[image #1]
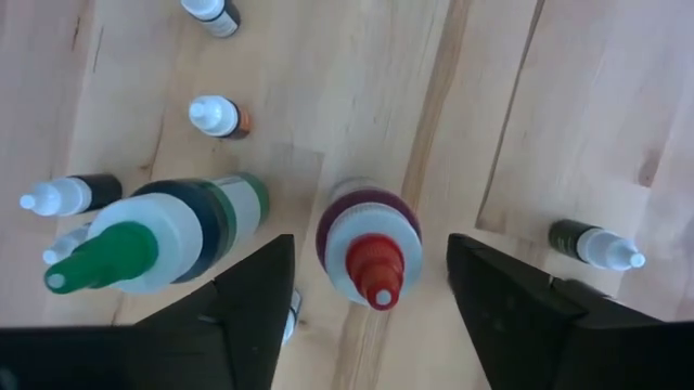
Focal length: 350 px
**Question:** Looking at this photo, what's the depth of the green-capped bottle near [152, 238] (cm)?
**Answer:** 9.2cm, roughly.

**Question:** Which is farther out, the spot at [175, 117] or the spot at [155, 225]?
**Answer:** The spot at [175, 117] sits farther back.

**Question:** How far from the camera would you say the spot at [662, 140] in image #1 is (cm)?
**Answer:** Roughly 18.6cm.

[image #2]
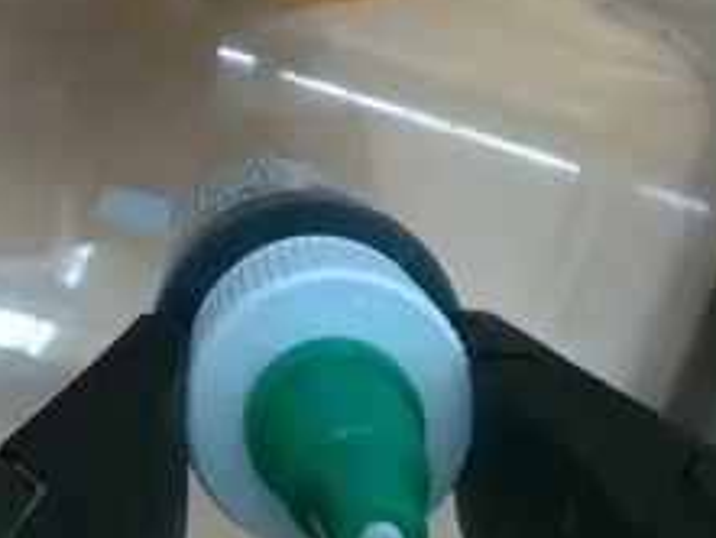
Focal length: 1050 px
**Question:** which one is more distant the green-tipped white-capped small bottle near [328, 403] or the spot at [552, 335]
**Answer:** The spot at [552, 335] is the farther one.

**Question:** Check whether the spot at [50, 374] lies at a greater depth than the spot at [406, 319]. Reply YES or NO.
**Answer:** YES

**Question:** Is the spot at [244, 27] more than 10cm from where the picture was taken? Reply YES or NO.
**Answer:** YES

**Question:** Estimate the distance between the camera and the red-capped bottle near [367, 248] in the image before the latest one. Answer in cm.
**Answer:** It's roughly 8.7cm from the lens.

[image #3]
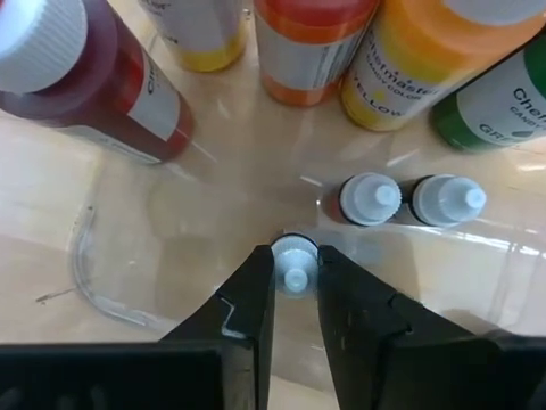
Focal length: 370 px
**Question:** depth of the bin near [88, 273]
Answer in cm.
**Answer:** Depth: 15.9cm.

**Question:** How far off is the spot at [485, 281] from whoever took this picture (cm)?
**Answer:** Looks like 15.8cm.

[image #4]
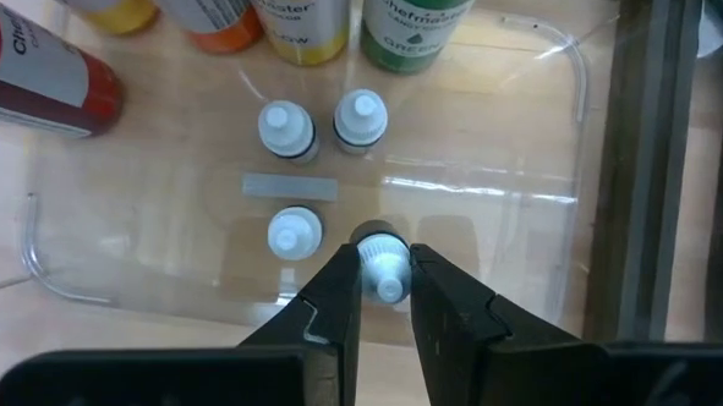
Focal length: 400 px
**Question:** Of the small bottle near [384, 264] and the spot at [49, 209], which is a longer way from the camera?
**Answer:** The spot at [49, 209] lies farther out.

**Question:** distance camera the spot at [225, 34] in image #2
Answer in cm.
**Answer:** Estimated at 24.2cm.

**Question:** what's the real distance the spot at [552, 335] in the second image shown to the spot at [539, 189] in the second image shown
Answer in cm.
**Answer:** ~3.7cm

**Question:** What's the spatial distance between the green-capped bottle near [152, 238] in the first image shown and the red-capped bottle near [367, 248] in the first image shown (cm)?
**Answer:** They're about 5.7cm apart.

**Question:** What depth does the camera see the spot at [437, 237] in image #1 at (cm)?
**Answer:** I'd say 19.1cm.

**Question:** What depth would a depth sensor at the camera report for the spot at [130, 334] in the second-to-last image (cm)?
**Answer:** Somewhere near 15.8cm.

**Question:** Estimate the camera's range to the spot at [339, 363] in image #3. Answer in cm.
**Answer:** It's about 8.7cm away.

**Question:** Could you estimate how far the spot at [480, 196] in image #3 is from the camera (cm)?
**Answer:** 11.2cm or so.

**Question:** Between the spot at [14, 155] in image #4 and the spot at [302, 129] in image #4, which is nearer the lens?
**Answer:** The spot at [302, 129] in image #4, I think.

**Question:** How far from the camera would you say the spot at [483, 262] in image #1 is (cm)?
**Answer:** Estimated at 8.7cm.

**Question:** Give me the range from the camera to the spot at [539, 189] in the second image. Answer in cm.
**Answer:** Approximately 26.4cm.

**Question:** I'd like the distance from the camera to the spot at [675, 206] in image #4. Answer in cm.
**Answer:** About 15.4cm from the camera.

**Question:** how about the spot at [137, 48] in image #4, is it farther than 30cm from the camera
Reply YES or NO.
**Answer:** NO

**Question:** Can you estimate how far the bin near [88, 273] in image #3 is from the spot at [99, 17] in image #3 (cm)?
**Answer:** About 11.4cm.

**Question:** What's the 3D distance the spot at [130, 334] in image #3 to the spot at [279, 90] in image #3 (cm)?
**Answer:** It comes to 12.0cm.

